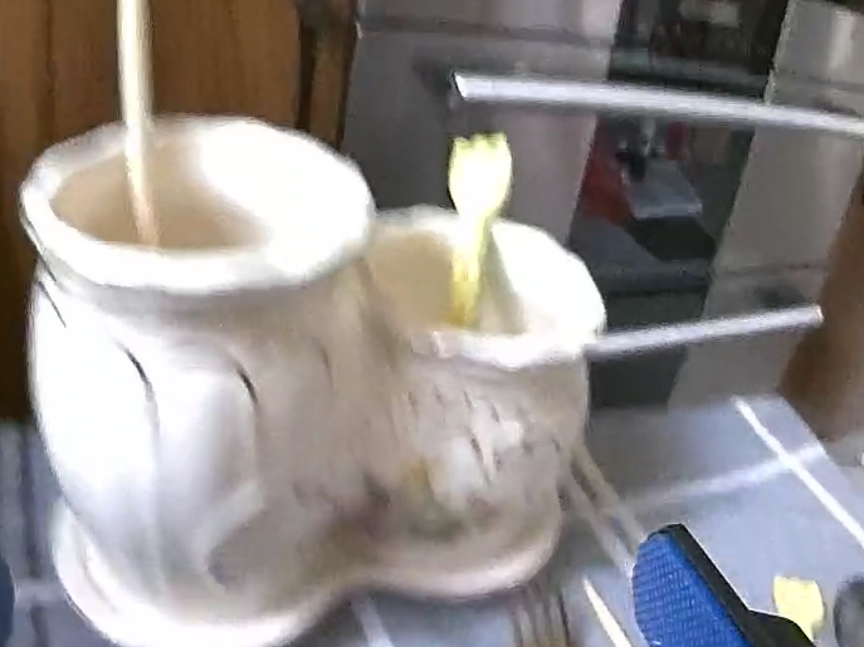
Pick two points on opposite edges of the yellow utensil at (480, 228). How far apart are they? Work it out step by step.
True size ≈ 6.3 cm
Edges: (480, 136), (480, 317)
Size in pixels = 317 − 136 = 181 px
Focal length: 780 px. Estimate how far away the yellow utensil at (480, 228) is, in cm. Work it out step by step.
Depth = focal length × true size ÷ size in pixels = 780 × 6.3 ÷ 181 = 27.1 cm
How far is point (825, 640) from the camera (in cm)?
25.7
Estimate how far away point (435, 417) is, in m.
0.214
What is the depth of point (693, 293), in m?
0.702
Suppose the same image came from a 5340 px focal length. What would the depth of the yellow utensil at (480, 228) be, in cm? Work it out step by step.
Depth = focal length × true size ÷ size in pixels = 5340 × 6.3 ÷ 181 = 185.9 cm
